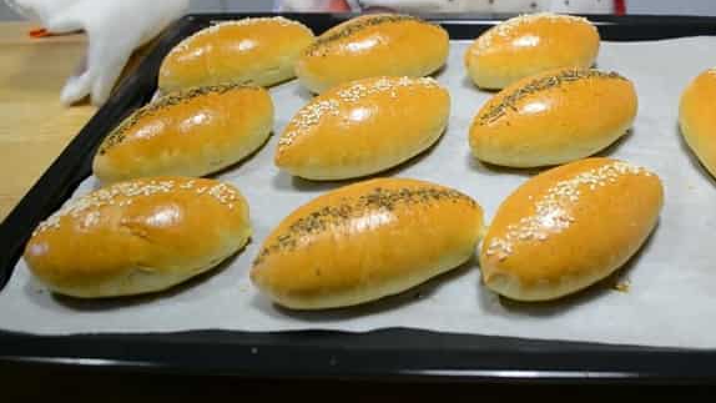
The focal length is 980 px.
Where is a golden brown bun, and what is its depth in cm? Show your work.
Position in the image: (366, 243)
Endpoints: (251, 276), (480, 211)
Size in the image = √((480 - 251)² + (276 - 211)²) = 238 px
Real size ≈ 13.2 cm
Depth = focal length × real size / size in the image = 980 × 13.2 / 238 = 54.4 cm
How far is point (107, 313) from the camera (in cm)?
54.6
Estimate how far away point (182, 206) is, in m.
0.57
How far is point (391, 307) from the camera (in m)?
0.55
